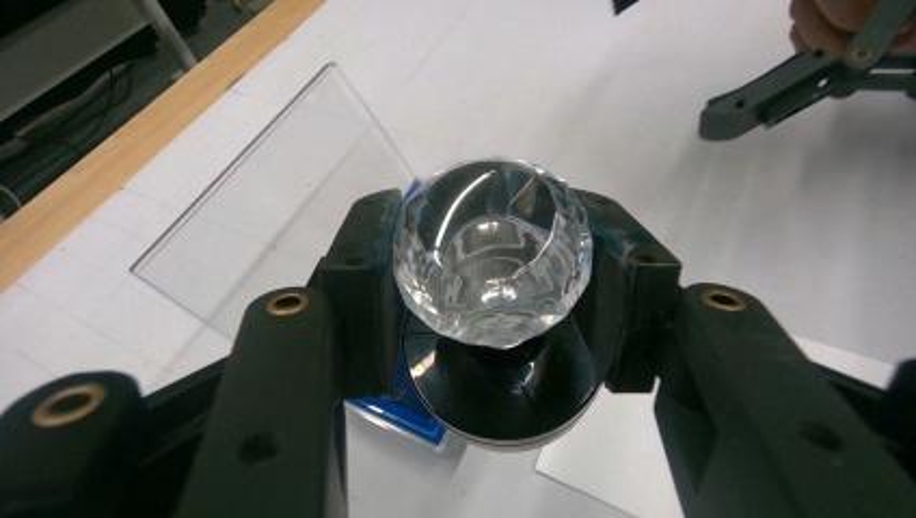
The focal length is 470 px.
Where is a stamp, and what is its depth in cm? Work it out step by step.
Position in the image: (493, 253)
Edge pixels: (487, 158), (503, 449)
Span in pixels = √((503 − 487)² + (449 − 158)²) = 291 px
True span ≈ 6.4 cm
Depth = focal length × true span ÷ span in pixels = 470 × 6.4 ÷ 291 = 10.3 cm
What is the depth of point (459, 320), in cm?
9.1
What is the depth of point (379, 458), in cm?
21.3
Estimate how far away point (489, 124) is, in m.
0.331
